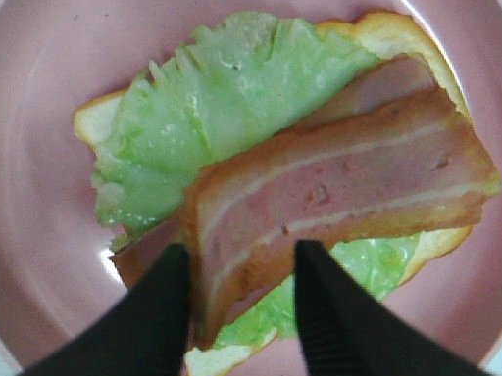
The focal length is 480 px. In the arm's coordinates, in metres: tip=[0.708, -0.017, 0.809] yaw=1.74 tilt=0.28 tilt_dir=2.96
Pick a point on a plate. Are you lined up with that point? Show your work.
Plate: pixel (92, 7)
Where the gripper would land: (239, 277)
Offset right in the image ≈ -0.046 m
Offset up in the image ≈ 0.077 m
Image right, in the arm's axes = (cos(yaw), sin(yaw)) = (cos(1.74), sin(1.74)) = (-0.168, 0.986)
Image up, in the arm's axes = (-sin(yaw), cos(yaw)) = (-0.986, -0.168)
Move = offset right · image right + offset up · image up = -0.046 · (-0.168, 0.986) + 0.077 · (-0.986, -0.168) = (-0.068, -0.058) m
Target = tip + move = (0.708, -0.017) + (-0.068, -0.058) = (0.640, -0.075) m
Length of the move = √((-0.068)² + (-0.058)²) = 0.089 m
Lined up (within 0.02 m)? 0.089 ≥ 0.02, so no
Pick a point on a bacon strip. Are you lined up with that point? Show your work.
Bacon strip: pixel (400, 168)
Where the gripper would land: (239, 277)
Offset right in the image ≈ 0.062 m
Offset up in the image ≈ 0.022 m
Image right, in the arm's axes = (cos(yaw), sin(yaw)) = (cos(1.74), sin(1.74)) = (-0.168, 0.986)
Image up, in the arm's axes = (-sin(yaw), cos(yaw)) = (-0.986, -0.168)
Move = offset right · image right + offset up · image up = 0.062 · (-0.168, 0.986) + 0.022 · (-0.986, -0.168) = (-0.032, 0.057) m
Target = tip + move = (0.708, -0.017) + (-0.032, 0.057) = (0.676, 0.040) m
Length of the move = √((-0.032)² + 0.057²) = 0.065 m
Lined up (within 0.02 m)? 0.065 ≥ 0.02, so no
